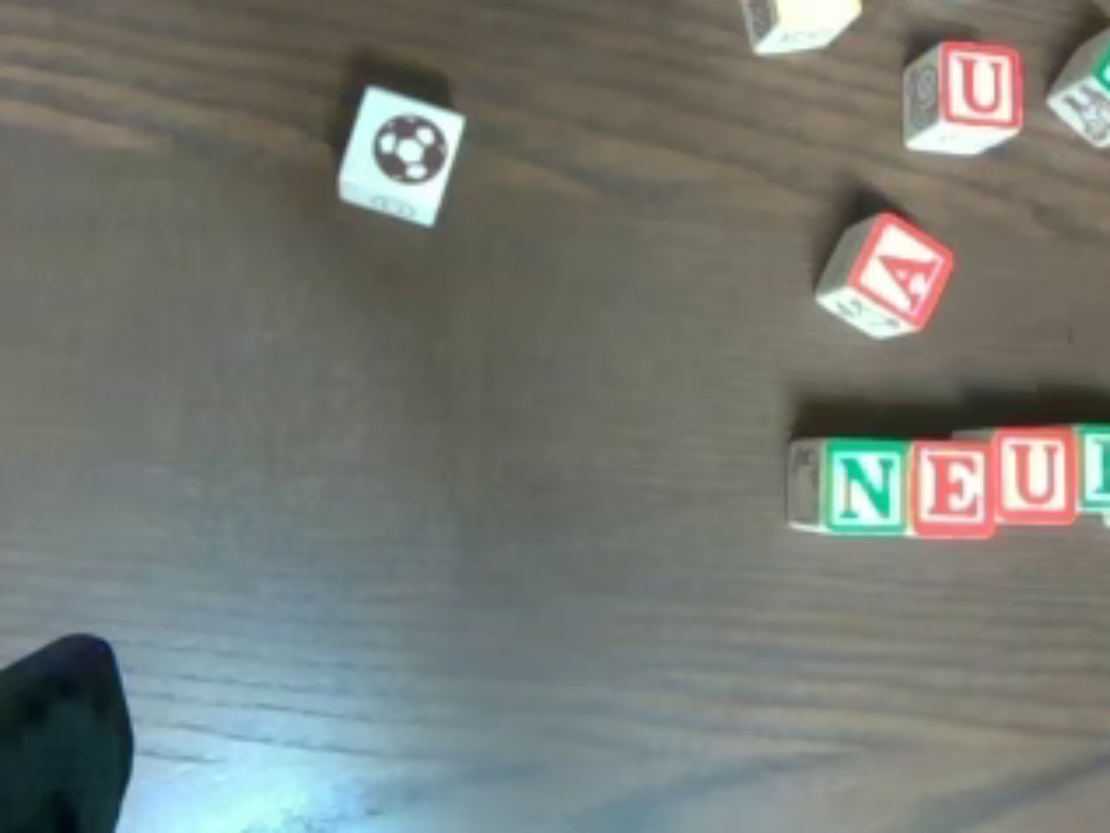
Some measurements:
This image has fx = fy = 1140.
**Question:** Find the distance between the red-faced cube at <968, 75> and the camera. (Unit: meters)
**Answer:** 0.388

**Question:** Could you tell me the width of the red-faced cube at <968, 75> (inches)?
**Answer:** 1.5

